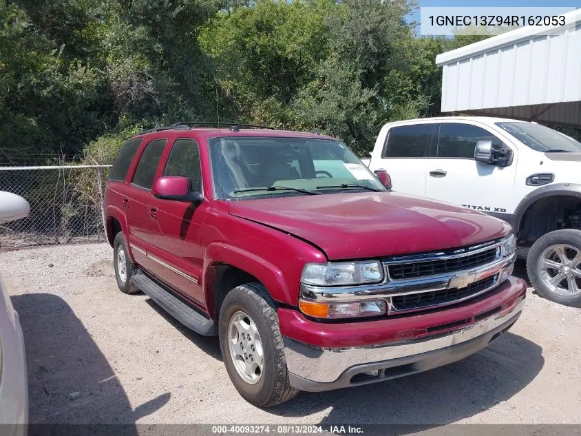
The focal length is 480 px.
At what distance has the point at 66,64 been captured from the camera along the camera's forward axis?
41.3 ft

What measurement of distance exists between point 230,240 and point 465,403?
6.63 ft

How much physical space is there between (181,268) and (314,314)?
5.78 feet

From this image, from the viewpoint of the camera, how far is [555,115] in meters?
13.5

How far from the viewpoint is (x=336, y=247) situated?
2.73m

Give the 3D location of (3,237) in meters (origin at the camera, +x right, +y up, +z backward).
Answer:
(-5.44, -0.38, -9.13)

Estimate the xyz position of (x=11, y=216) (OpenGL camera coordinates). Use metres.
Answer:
(-1.60, 0.01, -2.76)

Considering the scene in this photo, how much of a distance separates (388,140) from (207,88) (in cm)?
1014

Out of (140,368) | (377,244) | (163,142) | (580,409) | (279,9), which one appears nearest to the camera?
(377,244)

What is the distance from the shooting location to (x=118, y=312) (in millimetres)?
5388

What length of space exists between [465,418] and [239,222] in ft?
6.56

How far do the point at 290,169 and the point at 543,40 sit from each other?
27.2 feet

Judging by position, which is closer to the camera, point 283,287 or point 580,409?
point 283,287

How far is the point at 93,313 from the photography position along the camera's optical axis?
5357mm

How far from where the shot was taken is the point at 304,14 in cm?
2283

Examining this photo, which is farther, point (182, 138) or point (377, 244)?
point (182, 138)

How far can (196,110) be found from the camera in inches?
579

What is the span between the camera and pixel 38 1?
12317 millimetres

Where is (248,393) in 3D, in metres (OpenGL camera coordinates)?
(-0.28, -1.19, -3.25)

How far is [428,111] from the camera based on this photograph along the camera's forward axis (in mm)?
27447

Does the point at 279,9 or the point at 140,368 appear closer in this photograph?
the point at 140,368

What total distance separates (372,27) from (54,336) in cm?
1681

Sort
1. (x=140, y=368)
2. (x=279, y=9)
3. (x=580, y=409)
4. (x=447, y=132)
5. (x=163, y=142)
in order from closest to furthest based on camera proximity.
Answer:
(x=580, y=409) → (x=140, y=368) → (x=163, y=142) → (x=447, y=132) → (x=279, y=9)
